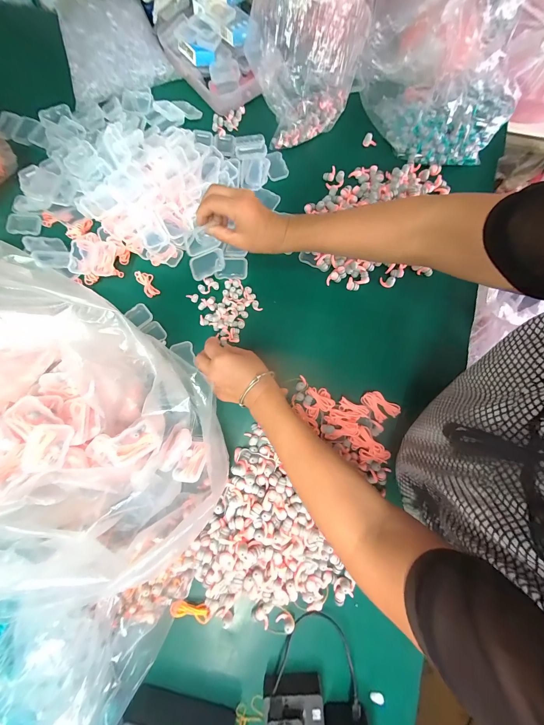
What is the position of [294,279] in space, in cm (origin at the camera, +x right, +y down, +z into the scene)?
(3.8, -14.1, 47.1)

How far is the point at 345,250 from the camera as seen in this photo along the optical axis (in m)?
0.36

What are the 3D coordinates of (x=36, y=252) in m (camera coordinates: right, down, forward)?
(-0.378, -0.177, 0.444)

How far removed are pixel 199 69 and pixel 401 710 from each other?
1.06 meters

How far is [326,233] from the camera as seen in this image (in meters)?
0.35

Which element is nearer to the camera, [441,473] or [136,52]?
[441,473]

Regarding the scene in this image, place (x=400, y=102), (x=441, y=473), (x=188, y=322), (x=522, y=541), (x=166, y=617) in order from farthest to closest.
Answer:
1. (x=400, y=102)
2. (x=188, y=322)
3. (x=166, y=617)
4. (x=441, y=473)
5. (x=522, y=541)

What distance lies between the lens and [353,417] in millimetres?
406

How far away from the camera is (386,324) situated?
46.5 centimetres

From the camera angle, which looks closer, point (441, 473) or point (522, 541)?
point (522, 541)

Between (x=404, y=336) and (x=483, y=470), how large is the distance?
25.7cm

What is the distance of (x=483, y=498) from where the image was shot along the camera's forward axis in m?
0.22

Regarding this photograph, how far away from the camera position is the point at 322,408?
0.41 metres

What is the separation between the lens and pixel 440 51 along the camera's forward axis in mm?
501

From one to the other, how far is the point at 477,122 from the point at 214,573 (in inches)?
32.42

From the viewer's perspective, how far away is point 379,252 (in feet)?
1.14

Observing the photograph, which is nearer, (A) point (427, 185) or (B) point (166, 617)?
(B) point (166, 617)

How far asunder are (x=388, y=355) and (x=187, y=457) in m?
0.35

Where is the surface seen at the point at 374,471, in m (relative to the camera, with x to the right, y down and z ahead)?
(0.147, 0.157, 0.396)

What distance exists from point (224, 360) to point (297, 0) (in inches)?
20.21

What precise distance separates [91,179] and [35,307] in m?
0.34

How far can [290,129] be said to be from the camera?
1.690 feet

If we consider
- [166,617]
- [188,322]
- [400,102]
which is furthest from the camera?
[400,102]
